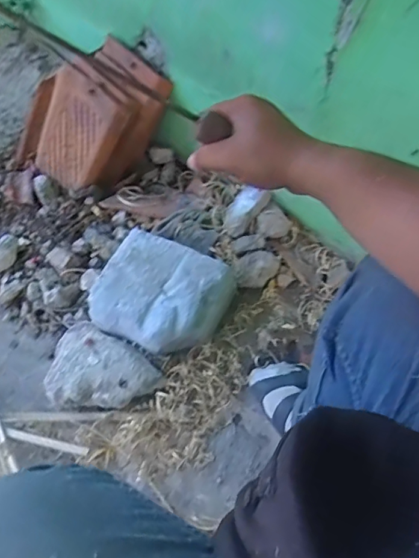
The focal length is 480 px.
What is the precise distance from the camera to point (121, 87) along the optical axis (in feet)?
3.094

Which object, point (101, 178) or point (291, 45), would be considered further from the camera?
point (101, 178)

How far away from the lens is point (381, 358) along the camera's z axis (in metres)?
0.414

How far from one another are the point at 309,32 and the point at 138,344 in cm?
57.2

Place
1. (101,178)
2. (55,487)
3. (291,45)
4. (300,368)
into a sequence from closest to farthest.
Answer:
(55,487) < (291,45) < (300,368) < (101,178)

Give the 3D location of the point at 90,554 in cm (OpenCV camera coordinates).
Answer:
(-8.3, 19.2, 34.0)

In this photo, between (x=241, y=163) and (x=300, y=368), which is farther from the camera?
(x=300, y=368)

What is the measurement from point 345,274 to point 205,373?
0.328 metres

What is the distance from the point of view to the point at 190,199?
1.013m

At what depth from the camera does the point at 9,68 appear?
1129mm

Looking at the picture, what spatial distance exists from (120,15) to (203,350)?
2.189 ft

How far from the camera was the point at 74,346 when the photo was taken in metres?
0.849

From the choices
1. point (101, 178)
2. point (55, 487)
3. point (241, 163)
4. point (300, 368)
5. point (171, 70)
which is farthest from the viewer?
point (101, 178)

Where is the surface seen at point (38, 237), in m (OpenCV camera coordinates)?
(-0.362, -0.088, 1.014)

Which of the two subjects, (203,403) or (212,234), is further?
(212,234)

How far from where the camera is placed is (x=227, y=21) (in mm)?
756

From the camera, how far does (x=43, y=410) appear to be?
32.41 inches

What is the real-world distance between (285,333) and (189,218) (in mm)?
302

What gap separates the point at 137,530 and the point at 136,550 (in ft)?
0.055

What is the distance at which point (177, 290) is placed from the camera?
33.08 inches

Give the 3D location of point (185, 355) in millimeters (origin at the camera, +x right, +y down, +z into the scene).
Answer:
(-44, 139, 873)

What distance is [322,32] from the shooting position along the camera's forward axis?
2.215 feet

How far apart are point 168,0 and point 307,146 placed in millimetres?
575
